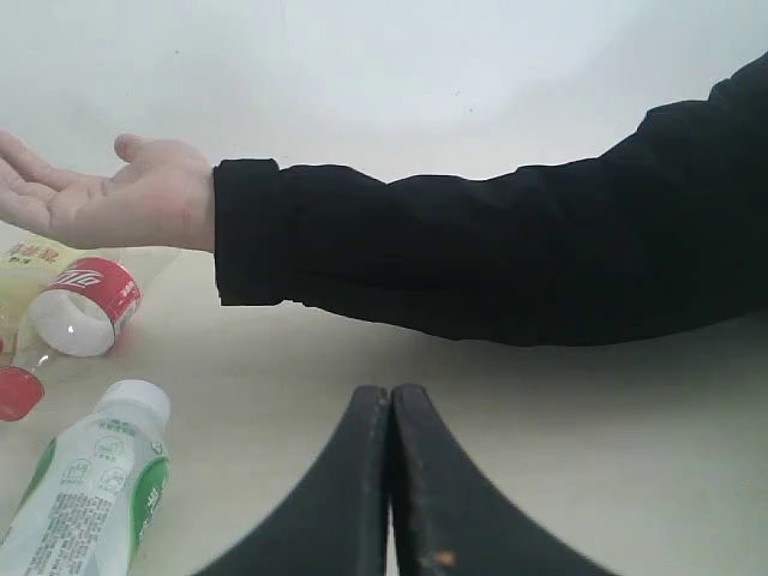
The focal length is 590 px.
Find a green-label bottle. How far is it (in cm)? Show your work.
Location: (89, 491)
Edges: (40, 463), (153, 515)
Span in pixels = √((153 − 40)² + (515 − 463)²) = 124 px
Actual span ≈ 5.9 cm
Depth = focal length × actual span ÷ span in pixels = 590 × 5.9 ÷ 124 = 28.1 cm
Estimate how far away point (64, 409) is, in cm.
38.2
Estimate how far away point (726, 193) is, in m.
0.30
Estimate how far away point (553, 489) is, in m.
0.31
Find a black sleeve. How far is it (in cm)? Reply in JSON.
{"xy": [479, 252], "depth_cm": 30.8}
